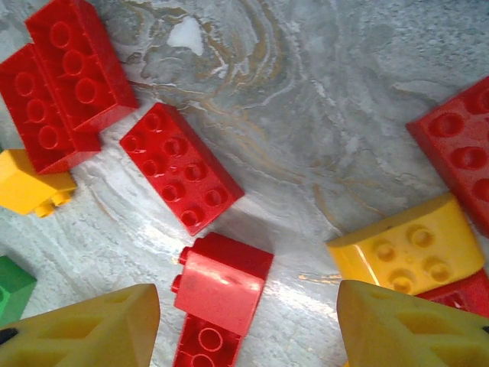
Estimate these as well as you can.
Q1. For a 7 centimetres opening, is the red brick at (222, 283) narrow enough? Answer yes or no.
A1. Yes.

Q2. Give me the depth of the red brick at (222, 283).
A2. About 13.7 centimetres.

